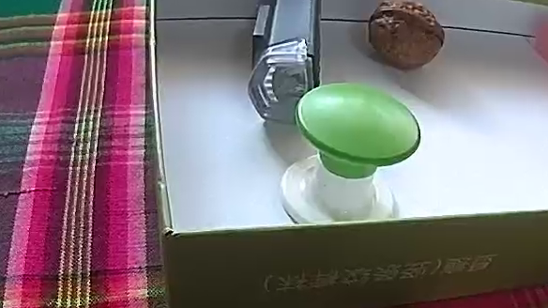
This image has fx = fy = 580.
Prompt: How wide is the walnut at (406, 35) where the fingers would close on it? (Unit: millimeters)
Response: 30 millimeters

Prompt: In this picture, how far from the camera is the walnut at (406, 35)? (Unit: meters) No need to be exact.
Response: 0.21 meters

